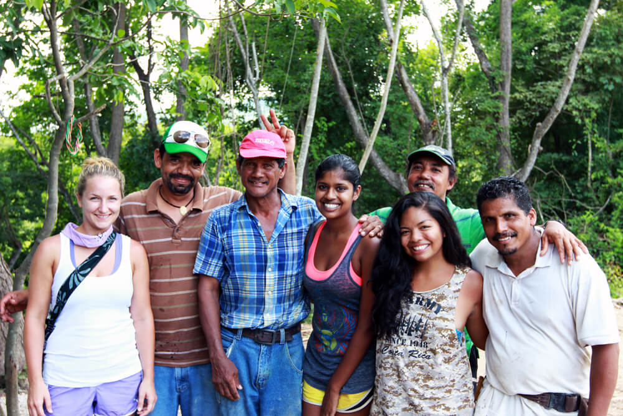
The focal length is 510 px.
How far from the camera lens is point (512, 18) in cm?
1374

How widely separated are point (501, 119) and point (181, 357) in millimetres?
11192

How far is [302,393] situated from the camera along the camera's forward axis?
266 cm

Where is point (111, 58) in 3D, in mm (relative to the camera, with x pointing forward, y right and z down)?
(5441, -2149, -1609)

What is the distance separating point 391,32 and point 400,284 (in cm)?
586

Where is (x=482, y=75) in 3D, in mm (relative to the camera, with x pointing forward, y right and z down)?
(12945, 4379, -3398)

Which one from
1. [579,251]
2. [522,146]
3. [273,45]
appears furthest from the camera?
[522,146]

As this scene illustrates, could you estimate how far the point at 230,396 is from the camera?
2564 millimetres

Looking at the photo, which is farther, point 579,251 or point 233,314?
point 233,314

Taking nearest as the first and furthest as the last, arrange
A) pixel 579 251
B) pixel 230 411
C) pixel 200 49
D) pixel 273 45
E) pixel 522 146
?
pixel 579 251
pixel 230 411
pixel 200 49
pixel 273 45
pixel 522 146

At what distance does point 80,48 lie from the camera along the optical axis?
7.58 m

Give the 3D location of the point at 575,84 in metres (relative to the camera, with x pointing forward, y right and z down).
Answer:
(13.05, 6.83, -3.18)

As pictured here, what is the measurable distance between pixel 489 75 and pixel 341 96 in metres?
3.79

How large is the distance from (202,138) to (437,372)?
1709 mm

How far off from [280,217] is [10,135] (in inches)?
380

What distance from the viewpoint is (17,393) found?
3.35 metres

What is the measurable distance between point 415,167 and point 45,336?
6.96 feet

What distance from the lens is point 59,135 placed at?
297cm

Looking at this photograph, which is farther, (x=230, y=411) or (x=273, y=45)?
(x=273, y=45)

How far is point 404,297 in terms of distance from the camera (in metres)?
2.38

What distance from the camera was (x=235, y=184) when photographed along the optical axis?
741 centimetres

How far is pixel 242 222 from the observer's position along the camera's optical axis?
2678mm

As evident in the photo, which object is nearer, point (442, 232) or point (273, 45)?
point (442, 232)
